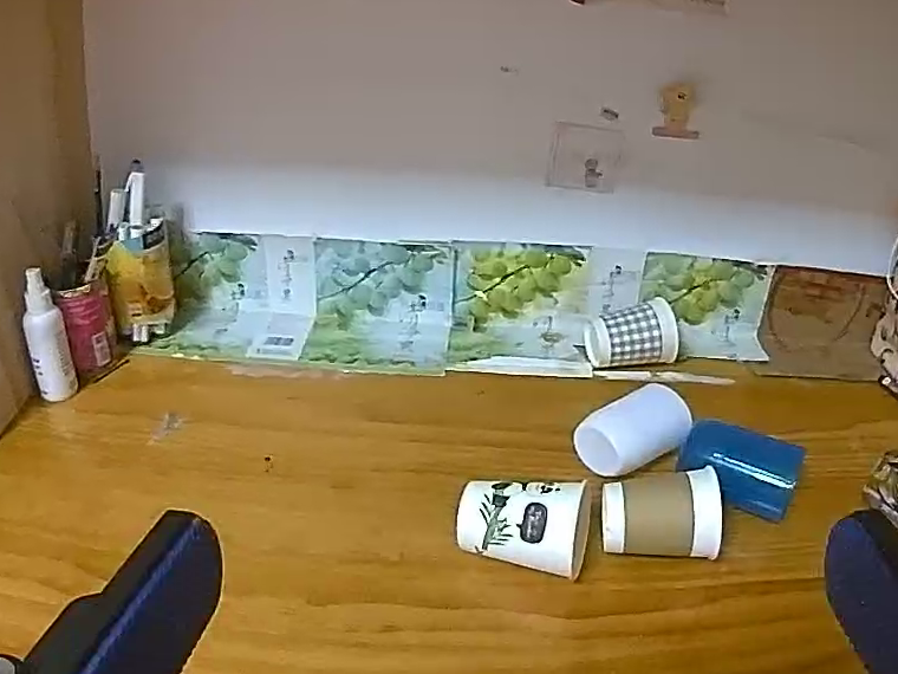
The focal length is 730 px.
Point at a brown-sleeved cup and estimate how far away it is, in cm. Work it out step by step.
Position in the image: (662, 512)
Endpoints: (600, 513), (723, 513)
Size in the image = 723 − 600 = 123 px
Physical size ≈ 8.7 cm
Distance = focal length × physical size / size in the image = 730 × 8.7 / 123 = 51.6 cm
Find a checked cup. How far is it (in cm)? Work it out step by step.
Position in the image: (635, 331)
Endpoints: (584, 339), (678, 331)
Size in the image = √((678 − 584)² + (339 − 331)²) = 94 px
Physical size ≈ 9.8 cm
Distance = focal length × physical size / size in the image = 730 × 9.8 / 94 = 76.1 cm
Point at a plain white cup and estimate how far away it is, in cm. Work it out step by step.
Position in the image: (635, 429)
Endpoints: (577, 458), (687, 405)
Size in the image = √((687 − 577)² + (458 − 405)²) = 122 px
Physical size ≈ 10.5 cm
Distance = focal length × physical size / size in the image = 730 × 10.5 / 122 = 62.8 cm
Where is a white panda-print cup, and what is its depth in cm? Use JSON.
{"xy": [522, 526], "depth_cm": 47.0}
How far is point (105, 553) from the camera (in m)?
0.456
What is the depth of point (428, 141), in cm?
71.9
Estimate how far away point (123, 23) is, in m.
0.641
